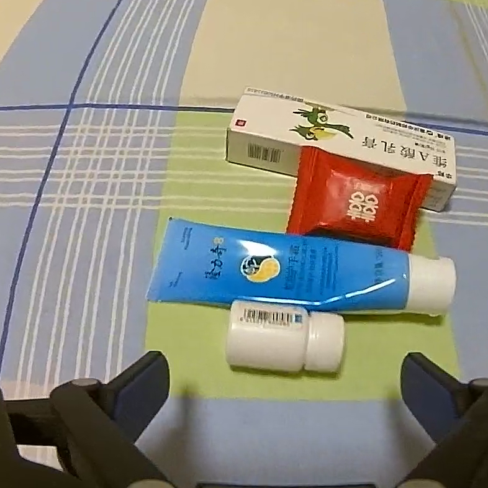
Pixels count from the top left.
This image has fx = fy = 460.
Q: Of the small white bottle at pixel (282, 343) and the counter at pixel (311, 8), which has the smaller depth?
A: The small white bottle
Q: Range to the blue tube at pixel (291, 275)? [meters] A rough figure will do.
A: 0.21 meters
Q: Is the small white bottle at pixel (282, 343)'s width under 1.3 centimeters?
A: No
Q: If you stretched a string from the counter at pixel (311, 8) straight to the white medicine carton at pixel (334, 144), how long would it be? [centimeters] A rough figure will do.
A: 17 centimeters
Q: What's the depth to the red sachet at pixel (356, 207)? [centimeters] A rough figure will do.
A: 22 centimeters
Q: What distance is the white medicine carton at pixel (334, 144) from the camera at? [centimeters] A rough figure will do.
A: 24 centimeters
